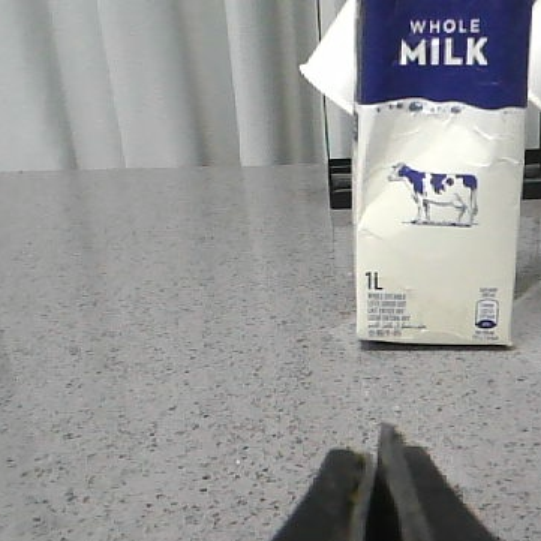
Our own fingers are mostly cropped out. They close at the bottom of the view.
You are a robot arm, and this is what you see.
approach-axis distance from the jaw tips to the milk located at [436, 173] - 219 millimetres
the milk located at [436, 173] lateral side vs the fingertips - right
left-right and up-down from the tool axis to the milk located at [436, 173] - 31 millimetres right, then 24 millimetres up
